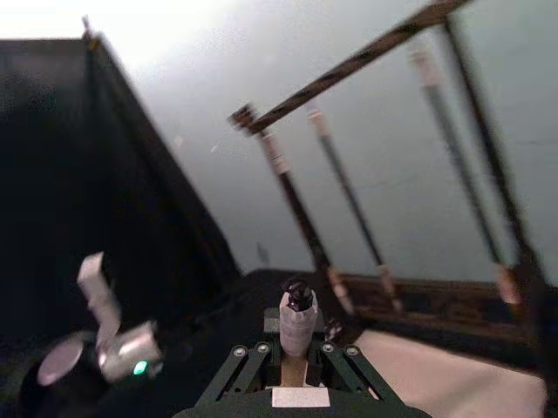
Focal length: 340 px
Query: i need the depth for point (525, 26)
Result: 12.7 inches
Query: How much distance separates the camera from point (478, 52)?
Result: 14.1 inches
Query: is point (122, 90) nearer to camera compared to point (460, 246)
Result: Nope
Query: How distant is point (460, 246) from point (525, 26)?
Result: 11.2 inches
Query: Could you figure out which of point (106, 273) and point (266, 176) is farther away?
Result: Point (266, 176)
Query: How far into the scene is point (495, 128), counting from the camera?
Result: 15.1 inches
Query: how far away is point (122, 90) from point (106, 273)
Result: 32.8 inches
